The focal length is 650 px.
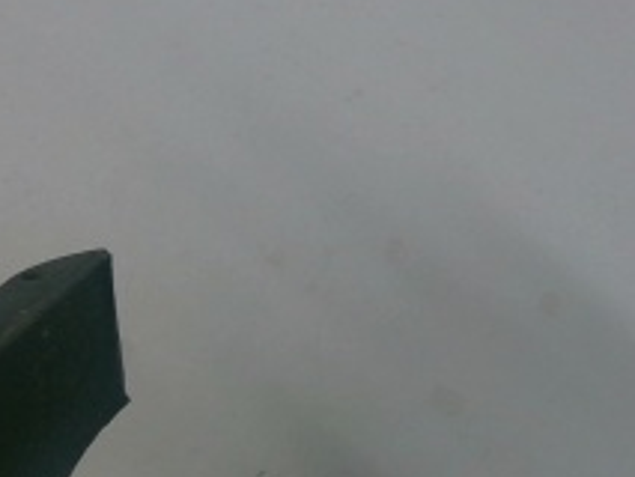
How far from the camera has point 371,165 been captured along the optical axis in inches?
7.85

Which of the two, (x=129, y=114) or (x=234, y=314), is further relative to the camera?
(x=129, y=114)

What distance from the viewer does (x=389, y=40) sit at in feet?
0.719

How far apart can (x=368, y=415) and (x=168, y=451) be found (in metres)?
0.051

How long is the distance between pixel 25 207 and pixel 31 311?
0.125 m

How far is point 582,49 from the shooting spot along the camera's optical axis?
0.735ft

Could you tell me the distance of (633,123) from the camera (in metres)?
0.212

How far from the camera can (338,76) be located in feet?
0.695

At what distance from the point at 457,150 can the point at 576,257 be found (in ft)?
0.162

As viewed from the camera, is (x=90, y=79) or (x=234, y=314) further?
(x=90, y=79)

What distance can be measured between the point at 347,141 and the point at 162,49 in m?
0.067

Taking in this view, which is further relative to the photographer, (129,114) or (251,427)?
(129,114)

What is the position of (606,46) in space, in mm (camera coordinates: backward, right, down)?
(-225, 104, -69)

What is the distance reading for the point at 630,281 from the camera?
7.43 inches

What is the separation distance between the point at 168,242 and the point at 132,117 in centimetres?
4.4

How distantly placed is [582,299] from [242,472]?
10.7cm

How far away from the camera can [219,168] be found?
195mm

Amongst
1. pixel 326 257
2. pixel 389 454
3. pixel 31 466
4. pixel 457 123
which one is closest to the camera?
pixel 31 466

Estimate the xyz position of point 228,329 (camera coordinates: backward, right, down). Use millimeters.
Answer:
(-176, -24, 24)

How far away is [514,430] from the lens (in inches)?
6.68

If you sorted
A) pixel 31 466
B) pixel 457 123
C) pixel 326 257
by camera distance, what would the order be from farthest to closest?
1. pixel 457 123
2. pixel 326 257
3. pixel 31 466

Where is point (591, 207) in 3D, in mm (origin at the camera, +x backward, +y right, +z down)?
(-198, 87, -10)

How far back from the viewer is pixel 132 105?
7.97 inches
